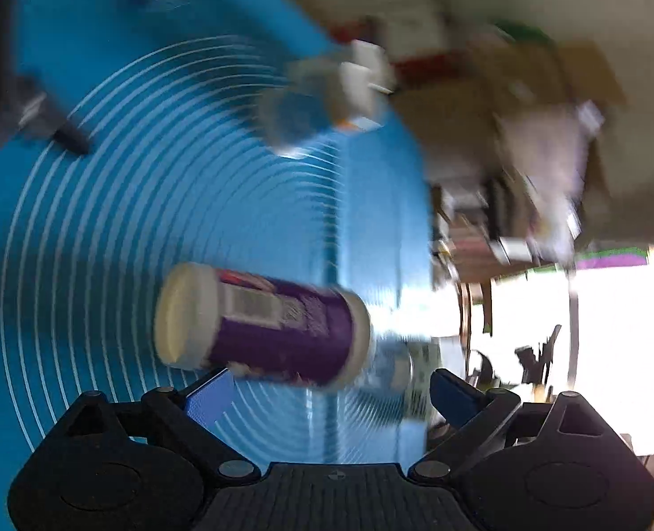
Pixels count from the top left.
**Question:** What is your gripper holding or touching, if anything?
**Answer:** The gripper's jaws are open and don't appear to be holding anything.

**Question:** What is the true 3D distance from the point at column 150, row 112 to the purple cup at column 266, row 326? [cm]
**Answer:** 14.4

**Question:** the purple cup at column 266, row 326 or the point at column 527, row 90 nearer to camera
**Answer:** purple cup at column 266, row 326

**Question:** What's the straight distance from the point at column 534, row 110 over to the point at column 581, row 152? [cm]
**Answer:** 21.6

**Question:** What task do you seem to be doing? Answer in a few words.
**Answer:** Probably reaching for a container.

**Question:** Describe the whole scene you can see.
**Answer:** The view is turned sideways and partly blurred, with a blue surface patterned with thin white curved lines. A purple container with a white lid is in front of the black gripper, with a clear item and a blue and white container also on the surface. The background is a cluttered room with cardboard boxes and a bright area to the right.

